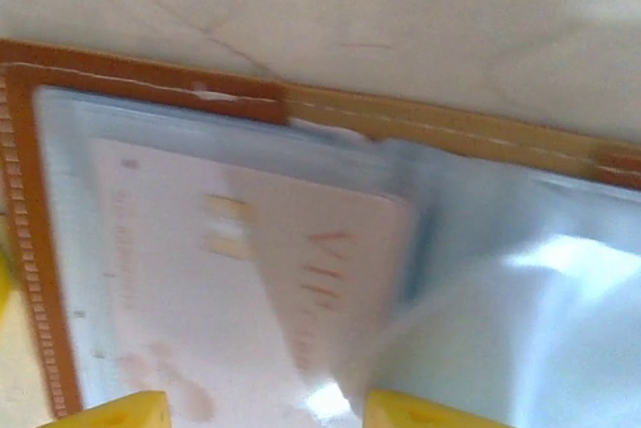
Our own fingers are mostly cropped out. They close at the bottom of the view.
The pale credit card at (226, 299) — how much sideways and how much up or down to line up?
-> 0.8 cm to the left, 1.7 cm up.
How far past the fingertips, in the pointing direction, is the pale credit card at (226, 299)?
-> 1.2 cm.
